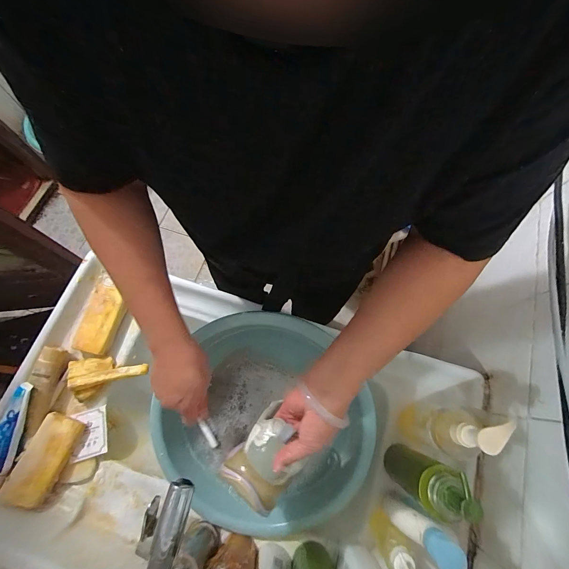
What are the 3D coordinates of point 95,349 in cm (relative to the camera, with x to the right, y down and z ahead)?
(-35.2, 12.2, 54.6)

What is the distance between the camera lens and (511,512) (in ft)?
1.28

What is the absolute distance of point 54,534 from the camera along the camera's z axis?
436 mm

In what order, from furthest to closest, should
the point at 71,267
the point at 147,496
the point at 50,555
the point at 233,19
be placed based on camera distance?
the point at 71,267 → the point at 147,496 → the point at 50,555 → the point at 233,19

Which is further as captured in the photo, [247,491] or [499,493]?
[499,493]

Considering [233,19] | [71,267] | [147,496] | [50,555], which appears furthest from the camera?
[71,267]

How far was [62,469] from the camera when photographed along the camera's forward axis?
0.48 metres

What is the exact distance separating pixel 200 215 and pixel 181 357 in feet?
0.65

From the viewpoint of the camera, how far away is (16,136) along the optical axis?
4.185ft

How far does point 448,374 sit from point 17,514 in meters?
0.76

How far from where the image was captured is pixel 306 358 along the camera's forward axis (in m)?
0.54

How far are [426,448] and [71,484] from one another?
0.61 m

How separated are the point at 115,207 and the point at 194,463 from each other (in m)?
0.45

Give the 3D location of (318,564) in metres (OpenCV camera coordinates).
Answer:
(0.049, 0.405, 0.405)

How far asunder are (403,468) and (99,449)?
0.52 m

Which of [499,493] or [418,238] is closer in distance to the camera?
[418,238]

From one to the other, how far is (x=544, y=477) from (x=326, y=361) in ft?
1.08

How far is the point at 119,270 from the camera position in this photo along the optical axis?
14.08 inches

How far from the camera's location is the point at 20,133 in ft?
4.18

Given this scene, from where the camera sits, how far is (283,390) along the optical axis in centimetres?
56.1

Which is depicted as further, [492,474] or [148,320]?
[492,474]

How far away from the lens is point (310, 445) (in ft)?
1.06

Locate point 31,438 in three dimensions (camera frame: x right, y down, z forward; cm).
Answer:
(-42.1, 25.7, 48.4)
